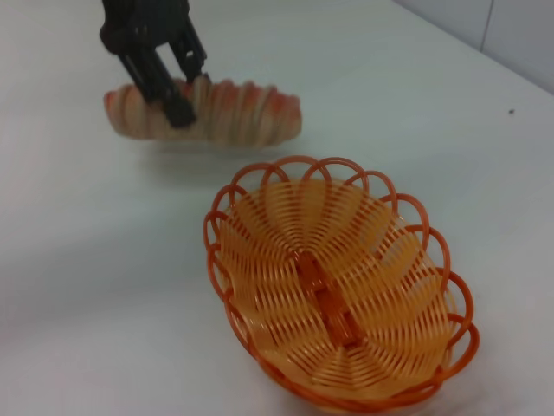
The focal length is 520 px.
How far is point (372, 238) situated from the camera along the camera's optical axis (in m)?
0.317

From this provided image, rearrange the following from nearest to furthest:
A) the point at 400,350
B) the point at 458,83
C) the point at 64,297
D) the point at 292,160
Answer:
the point at 400,350
the point at 64,297
the point at 292,160
the point at 458,83

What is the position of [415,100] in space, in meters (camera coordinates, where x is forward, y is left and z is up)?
(0.491, -0.124, 0.102)

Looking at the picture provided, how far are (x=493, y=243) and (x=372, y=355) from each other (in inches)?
5.20

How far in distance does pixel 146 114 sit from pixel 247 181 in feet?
0.281

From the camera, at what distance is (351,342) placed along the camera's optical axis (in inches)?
10.74

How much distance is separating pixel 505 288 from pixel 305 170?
16.7cm

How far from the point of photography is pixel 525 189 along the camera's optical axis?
15.21 inches

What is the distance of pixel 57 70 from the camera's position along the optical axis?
0.559 meters

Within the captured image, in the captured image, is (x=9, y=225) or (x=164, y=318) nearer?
(x=164, y=318)

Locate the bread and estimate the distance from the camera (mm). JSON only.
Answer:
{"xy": [247, 113], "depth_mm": 365}

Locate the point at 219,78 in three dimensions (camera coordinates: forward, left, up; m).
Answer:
(0.537, 0.065, 0.133)

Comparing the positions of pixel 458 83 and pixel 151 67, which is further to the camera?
pixel 458 83

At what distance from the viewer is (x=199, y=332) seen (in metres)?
0.297

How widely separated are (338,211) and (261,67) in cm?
27.4

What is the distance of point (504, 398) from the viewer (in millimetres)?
262

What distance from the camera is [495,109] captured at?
473 mm

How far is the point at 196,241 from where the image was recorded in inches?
13.93
